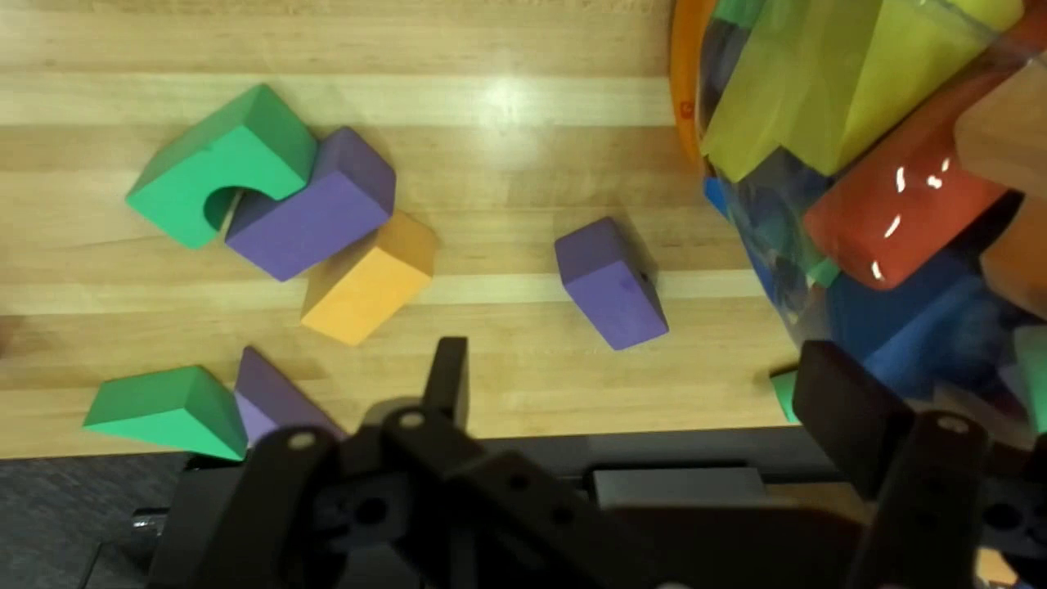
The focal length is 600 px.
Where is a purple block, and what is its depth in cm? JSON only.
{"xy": [289, 231], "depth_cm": 29.5}
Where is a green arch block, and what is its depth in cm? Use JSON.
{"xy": [249, 148], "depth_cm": 26.1}
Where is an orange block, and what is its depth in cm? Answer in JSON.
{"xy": [376, 275], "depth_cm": 32.5}
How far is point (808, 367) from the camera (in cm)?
15.5
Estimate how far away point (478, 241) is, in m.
0.363
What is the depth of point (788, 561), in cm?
8.4
